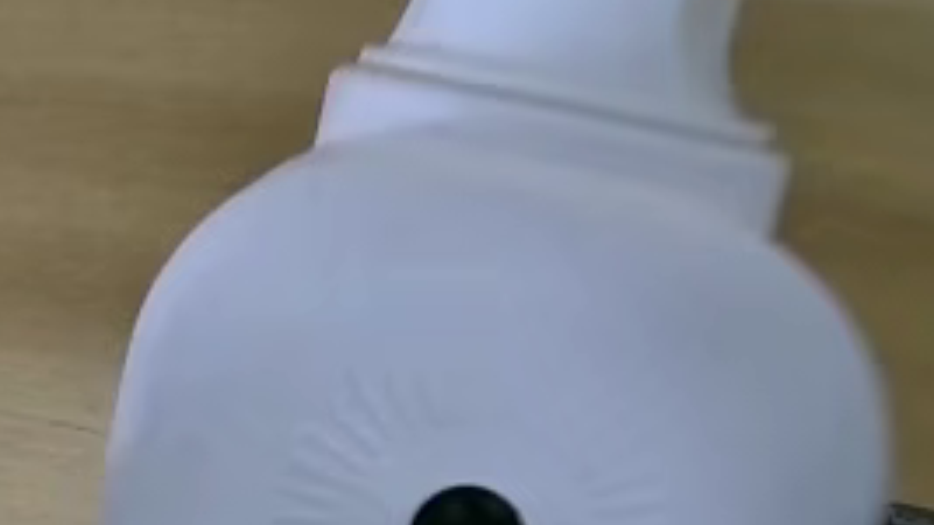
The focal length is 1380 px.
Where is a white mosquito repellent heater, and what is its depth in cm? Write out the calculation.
Pixel: (494, 498)
Edge pixels: (211, 218), (881, 393)
Size in the image = √((881 - 211)² + (393 - 218)²) = 692 px
True size ≈ 4.8 cm
Distance from the camera = focal length × true size / size in the image = 1380 × 4.8 / 692 = 9.6 cm
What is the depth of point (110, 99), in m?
0.13
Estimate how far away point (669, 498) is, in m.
0.09
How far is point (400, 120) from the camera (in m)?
0.10
